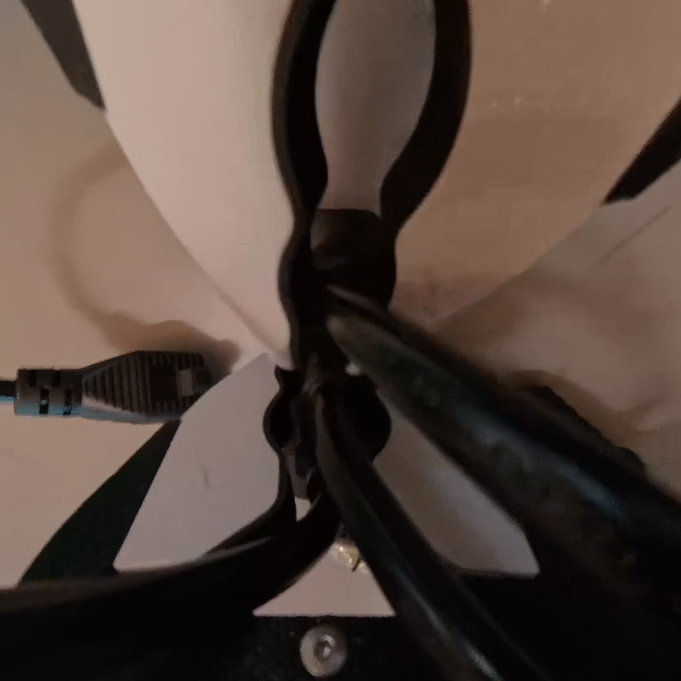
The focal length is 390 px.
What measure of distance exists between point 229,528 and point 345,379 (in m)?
0.042

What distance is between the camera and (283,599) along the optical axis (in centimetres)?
20.3

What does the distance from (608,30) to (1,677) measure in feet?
0.286

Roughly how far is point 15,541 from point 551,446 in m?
0.274

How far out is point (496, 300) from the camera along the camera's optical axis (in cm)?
17.2

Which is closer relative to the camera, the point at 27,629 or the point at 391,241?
the point at 27,629

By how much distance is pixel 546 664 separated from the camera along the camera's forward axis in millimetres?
46

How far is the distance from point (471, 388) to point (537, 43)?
0.113 ft

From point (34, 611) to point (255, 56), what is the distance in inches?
2.57

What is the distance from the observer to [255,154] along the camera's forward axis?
5.2cm

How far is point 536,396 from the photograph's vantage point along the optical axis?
0.166 meters

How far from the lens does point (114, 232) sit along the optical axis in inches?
6.46

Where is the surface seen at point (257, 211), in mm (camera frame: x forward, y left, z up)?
(57, 12, 18)

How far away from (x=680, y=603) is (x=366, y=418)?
2.92 inches

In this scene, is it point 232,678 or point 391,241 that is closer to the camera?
point 232,678

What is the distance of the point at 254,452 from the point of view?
8.1cm

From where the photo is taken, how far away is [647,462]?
188mm

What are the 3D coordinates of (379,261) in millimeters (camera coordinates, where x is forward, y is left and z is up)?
(120, -11, 23)

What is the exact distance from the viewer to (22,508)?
0.190m

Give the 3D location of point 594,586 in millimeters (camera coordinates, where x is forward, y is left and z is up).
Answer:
(58, -39, -38)
